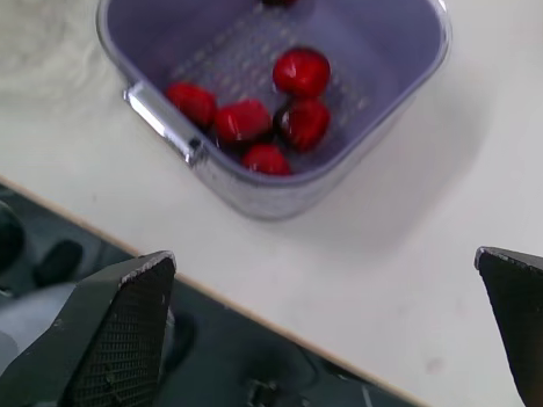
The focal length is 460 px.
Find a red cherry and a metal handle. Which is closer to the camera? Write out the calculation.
Red cherry: pixel (303, 68), depth ≈ 25.1 cm
Metal handle: pixel (145, 101), depth ≈ 20.0 cm
Compare the depths: 20.0 < 25.1
Closer: metal handle
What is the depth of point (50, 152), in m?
0.271
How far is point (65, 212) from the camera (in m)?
0.264
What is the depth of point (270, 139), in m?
0.254
